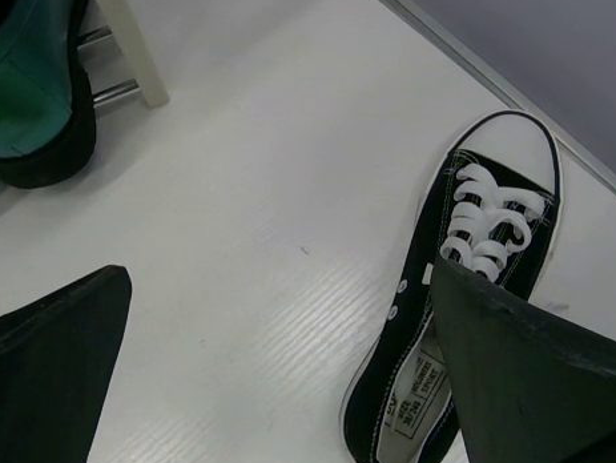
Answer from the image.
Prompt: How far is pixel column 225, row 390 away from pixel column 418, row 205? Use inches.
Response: 7.1

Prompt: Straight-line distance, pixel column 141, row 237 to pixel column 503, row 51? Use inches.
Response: 12.9

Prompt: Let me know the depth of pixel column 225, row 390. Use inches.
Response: 13.1

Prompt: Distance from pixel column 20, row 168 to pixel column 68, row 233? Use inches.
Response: 2.5

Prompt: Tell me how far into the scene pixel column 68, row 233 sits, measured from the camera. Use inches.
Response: 14.5

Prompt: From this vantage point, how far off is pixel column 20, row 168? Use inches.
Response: 12.7

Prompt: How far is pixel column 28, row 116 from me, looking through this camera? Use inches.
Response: 11.7

